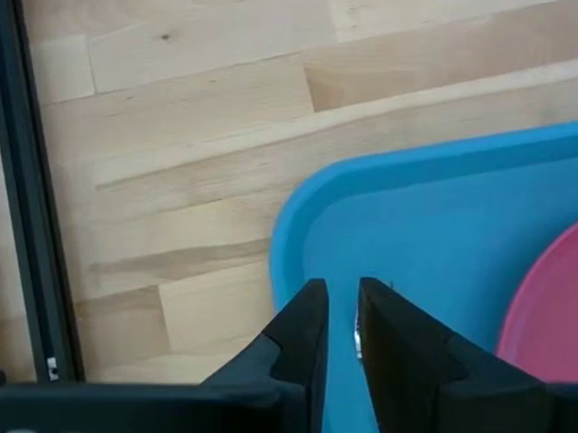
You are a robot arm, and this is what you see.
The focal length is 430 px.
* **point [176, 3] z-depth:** 13 inches
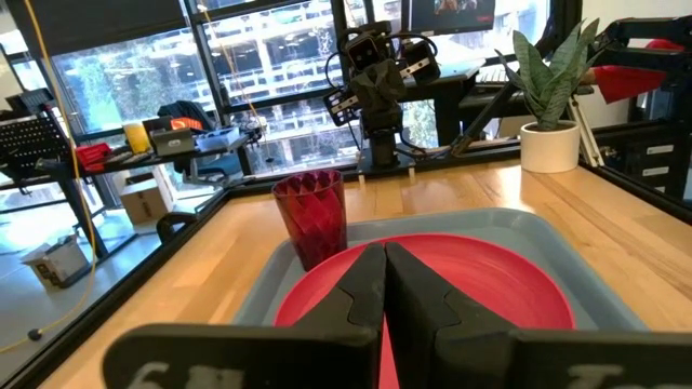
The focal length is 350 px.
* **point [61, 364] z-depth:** 15 inches
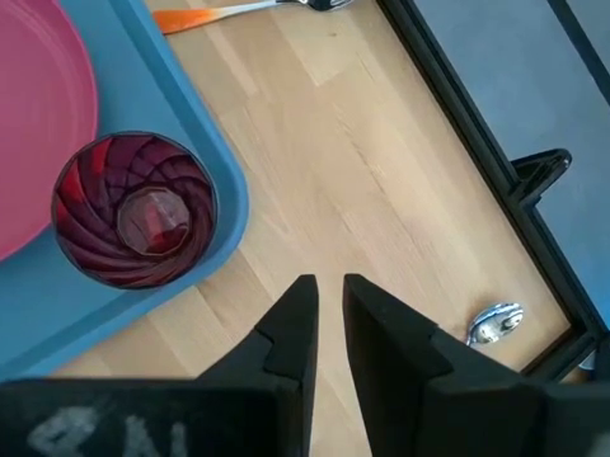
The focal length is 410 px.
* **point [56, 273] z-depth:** 12 inches
